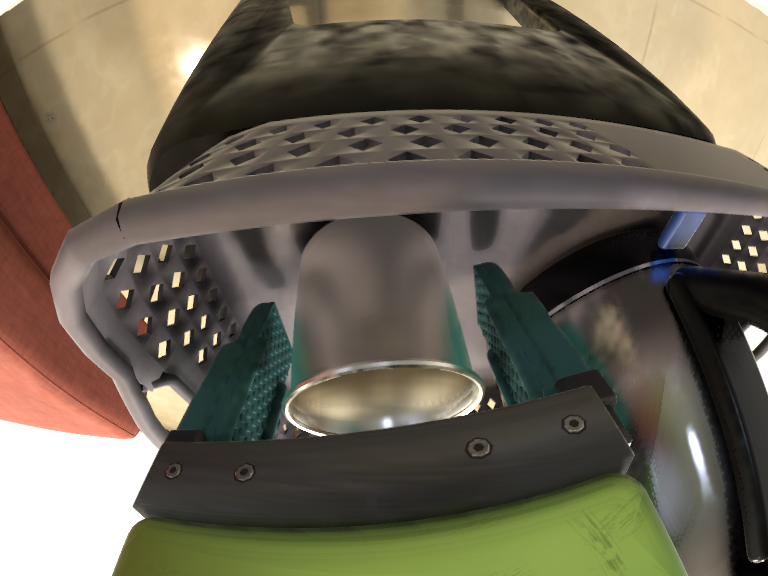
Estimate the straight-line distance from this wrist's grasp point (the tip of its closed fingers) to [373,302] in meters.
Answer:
0.052

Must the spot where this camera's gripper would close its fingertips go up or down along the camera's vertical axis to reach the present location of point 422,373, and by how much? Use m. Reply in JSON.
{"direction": "down", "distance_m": 0.024}

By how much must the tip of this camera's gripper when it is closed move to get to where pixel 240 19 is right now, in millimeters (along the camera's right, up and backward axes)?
(-98, 199, -41)

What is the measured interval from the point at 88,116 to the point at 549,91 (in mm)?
740

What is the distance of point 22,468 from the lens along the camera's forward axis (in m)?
0.687

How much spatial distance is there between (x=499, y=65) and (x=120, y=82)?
63.8cm

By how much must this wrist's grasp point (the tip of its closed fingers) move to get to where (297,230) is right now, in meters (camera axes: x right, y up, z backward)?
(-0.031, 0.033, 0.014)

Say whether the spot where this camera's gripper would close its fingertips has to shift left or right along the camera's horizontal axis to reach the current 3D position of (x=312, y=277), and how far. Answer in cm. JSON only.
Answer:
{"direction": "left", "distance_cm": 2.1}

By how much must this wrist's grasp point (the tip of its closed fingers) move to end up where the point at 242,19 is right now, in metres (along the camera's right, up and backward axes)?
(-0.096, 0.198, -0.040)

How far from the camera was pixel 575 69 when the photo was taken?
0.445 feet

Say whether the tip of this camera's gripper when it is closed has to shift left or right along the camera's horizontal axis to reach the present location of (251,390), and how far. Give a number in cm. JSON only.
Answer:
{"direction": "left", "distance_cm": 4.1}

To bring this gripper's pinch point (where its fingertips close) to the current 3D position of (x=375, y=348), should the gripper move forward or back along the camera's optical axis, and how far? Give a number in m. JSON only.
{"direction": "back", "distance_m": 0.061}

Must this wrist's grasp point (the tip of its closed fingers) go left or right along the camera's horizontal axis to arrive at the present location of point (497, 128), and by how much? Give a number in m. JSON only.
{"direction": "right", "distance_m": 0.033}

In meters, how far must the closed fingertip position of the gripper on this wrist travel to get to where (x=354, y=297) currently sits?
0.050

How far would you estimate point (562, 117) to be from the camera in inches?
4.09

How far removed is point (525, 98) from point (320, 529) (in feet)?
0.460

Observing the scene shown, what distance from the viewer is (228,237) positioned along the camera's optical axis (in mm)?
137

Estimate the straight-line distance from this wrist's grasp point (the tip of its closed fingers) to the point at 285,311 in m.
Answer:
0.053

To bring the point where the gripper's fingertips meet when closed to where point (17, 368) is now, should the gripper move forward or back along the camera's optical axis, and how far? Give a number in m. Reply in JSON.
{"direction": "forward", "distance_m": 0.153}

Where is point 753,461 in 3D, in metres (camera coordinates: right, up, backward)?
(0.134, -0.063, -0.072)
